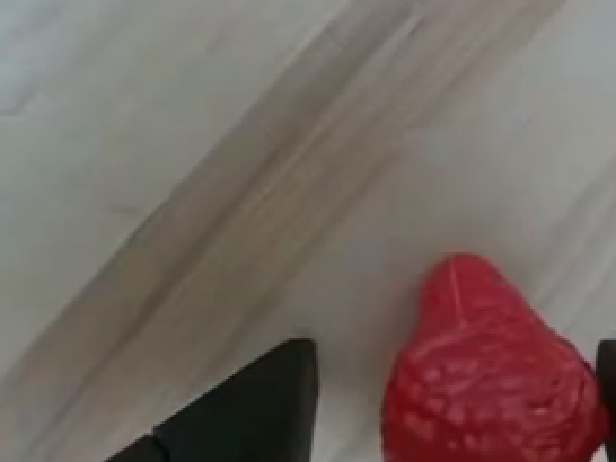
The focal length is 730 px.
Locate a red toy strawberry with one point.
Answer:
(488, 411)

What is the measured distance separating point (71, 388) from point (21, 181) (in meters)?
0.028

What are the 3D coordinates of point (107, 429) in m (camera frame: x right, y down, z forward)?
(-0.027, 0.027, 0.103)

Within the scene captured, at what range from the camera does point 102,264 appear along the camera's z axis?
9.7cm

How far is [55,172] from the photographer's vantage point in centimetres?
9.2

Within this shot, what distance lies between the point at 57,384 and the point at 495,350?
0.189 ft

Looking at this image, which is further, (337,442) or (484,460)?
(337,442)

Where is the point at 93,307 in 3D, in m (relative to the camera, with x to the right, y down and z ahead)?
(-0.027, 0.010, 0.098)

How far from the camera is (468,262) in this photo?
0.104m

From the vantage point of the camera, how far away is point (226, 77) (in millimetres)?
93

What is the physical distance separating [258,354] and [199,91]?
1.46 inches

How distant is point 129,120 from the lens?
92 millimetres

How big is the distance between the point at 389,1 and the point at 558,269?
48mm

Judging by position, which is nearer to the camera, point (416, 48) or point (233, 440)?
point (233, 440)

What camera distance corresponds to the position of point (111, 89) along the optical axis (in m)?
0.091

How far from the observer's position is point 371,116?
0.320 ft

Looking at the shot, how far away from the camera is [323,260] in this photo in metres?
0.102
